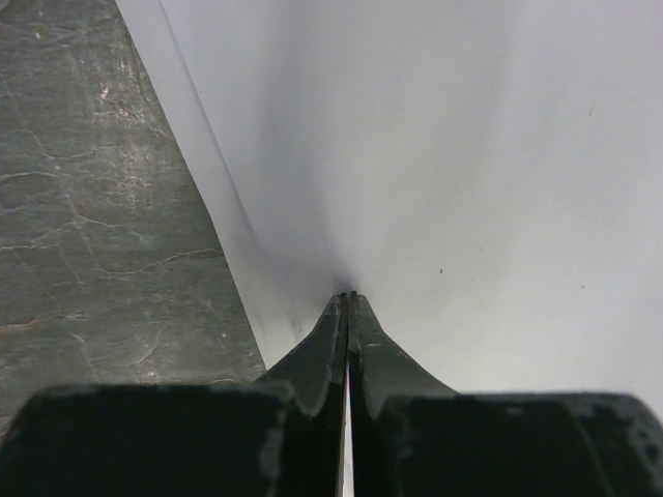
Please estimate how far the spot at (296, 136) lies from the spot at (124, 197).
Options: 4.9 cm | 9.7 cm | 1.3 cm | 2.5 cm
4.9 cm
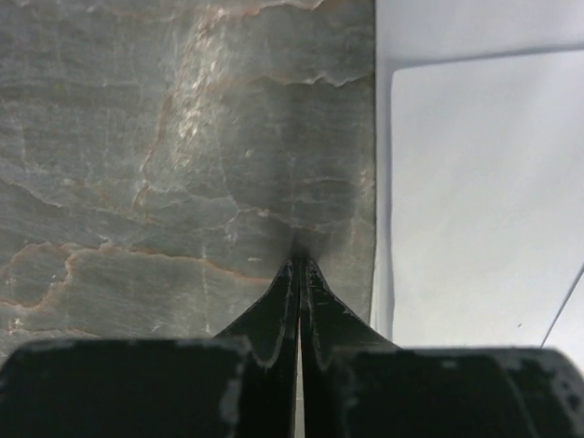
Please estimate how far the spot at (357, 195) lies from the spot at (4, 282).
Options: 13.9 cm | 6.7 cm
13.9 cm
